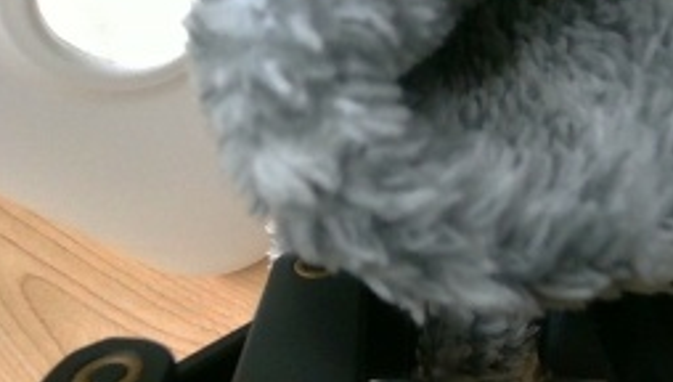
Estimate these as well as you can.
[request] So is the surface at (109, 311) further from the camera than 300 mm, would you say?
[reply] Nope.
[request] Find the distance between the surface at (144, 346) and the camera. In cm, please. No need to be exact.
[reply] Its depth is about 7 cm.
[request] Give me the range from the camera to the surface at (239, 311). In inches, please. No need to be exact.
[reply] The surface at (239, 311) sits about 7 in away.
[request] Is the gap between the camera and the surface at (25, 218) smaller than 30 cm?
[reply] Yep.
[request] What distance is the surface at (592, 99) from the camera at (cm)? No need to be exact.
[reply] 5 cm, roughly.
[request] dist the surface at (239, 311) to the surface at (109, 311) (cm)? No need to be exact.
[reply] Best guess: 5 cm.
